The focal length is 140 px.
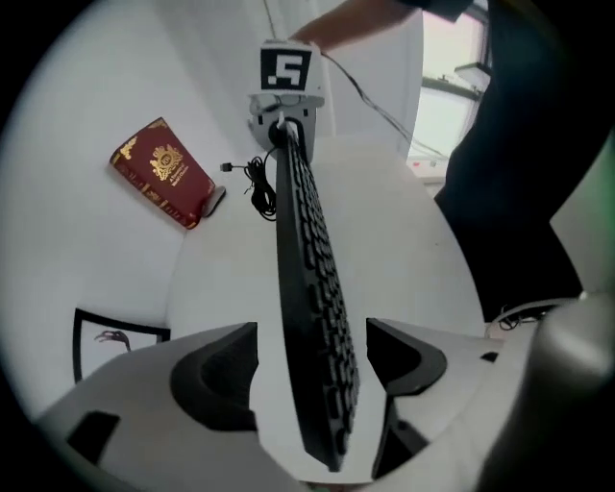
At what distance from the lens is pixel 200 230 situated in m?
0.34

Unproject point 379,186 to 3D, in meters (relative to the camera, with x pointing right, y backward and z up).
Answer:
(0.146, -0.270, 0.125)

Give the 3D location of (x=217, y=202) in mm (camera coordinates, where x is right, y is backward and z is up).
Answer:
(-266, -376, 133)

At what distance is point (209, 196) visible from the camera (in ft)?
1.25

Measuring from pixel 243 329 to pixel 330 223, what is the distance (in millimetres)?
210

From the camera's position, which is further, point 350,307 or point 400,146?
point 400,146

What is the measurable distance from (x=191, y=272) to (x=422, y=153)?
202.1cm

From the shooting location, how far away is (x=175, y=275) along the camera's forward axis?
29.1cm

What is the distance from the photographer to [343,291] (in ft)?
0.65

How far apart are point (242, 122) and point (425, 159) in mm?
1802

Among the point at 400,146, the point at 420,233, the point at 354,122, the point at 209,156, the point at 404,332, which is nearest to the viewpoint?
the point at 404,332

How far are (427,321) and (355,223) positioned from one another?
18.6cm

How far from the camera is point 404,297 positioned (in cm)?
17.3

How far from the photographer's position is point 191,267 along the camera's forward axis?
0.941 feet

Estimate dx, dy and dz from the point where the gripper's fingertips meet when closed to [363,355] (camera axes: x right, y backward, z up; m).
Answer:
(0.063, -0.045, -0.085)

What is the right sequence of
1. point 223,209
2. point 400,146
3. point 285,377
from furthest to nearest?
1. point 400,146
2. point 223,209
3. point 285,377

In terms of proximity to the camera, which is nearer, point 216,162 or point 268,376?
point 268,376

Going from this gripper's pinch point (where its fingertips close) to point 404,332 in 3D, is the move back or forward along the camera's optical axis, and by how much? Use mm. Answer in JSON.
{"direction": "back", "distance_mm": 36}

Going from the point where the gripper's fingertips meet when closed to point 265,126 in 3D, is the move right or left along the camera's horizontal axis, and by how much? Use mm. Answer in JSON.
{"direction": "left", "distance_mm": 73}

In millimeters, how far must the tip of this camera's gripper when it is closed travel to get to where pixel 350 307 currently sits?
95

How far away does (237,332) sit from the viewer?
0.275 ft

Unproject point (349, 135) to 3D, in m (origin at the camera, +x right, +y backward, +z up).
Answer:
(0.135, -0.401, 0.369)

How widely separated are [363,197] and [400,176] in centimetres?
11.4

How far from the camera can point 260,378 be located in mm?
165

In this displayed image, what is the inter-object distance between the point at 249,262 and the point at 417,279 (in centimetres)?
27.7

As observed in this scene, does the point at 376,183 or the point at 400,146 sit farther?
the point at 400,146

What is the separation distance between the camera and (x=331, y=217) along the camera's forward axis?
0.850 feet
